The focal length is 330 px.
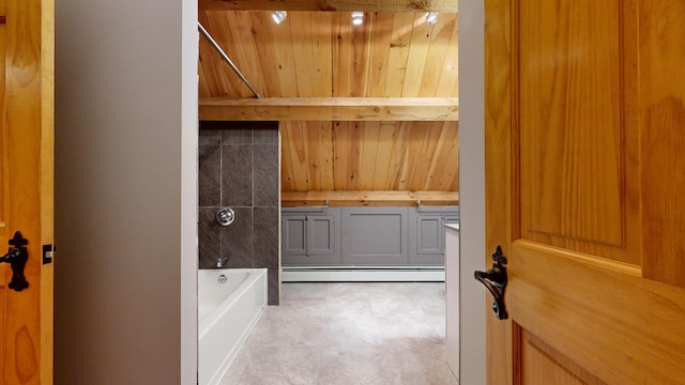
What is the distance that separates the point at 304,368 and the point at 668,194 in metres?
2.38

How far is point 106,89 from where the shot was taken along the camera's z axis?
1.21 metres

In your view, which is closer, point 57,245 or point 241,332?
point 57,245

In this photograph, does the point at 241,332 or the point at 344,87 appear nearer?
the point at 241,332

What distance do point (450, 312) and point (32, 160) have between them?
2.28m

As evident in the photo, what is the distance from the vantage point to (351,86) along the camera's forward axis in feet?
11.2

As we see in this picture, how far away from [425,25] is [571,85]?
259 centimetres

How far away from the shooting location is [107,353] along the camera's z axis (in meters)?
1.20

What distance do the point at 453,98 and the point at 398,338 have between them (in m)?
2.41

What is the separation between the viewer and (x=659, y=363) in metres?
0.46

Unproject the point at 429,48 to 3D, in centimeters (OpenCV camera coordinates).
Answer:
(81, -134, 307)

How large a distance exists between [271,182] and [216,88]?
3.74 feet

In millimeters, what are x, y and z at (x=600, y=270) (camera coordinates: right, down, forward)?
(444, 133, 567)

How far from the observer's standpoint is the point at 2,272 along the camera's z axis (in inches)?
37.0

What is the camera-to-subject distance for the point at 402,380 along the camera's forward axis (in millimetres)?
2217

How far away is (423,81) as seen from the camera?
3.35 meters

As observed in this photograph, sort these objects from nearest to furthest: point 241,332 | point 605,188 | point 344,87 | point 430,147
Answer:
point 605,188 < point 241,332 < point 344,87 < point 430,147

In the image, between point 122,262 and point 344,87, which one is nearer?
point 122,262

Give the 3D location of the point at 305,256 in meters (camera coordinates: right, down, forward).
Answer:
(-0.53, 0.91, 4.72)

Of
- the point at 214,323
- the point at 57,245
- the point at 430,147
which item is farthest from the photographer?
the point at 430,147

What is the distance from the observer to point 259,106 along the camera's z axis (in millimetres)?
3510

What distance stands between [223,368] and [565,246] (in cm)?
234

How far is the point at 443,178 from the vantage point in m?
4.62
